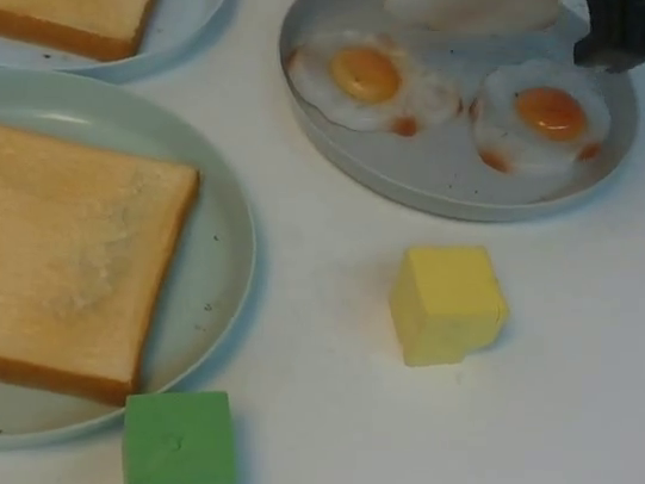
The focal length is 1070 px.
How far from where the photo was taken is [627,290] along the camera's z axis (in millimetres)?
490

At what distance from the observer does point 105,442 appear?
38.8 centimetres

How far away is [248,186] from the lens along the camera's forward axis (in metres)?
0.486

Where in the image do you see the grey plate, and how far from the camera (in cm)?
[429,182], 49.4 cm

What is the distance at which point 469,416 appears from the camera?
1.395 feet

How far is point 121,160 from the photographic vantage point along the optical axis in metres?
0.447

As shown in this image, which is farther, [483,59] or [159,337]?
[483,59]

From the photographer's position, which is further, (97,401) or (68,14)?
(68,14)

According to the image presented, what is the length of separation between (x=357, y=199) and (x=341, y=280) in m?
0.049

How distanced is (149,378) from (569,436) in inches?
6.57

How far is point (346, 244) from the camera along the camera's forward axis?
1.552ft

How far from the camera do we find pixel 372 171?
1.575ft

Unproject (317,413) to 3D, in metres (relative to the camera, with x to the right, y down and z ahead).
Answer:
(-0.002, 0.066, 0.413)

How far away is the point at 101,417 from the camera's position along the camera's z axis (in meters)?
0.373

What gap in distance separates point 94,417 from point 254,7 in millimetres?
275

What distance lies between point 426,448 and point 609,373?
3.73 inches

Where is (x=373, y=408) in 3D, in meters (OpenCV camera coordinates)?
(0.020, 0.065, 0.419)
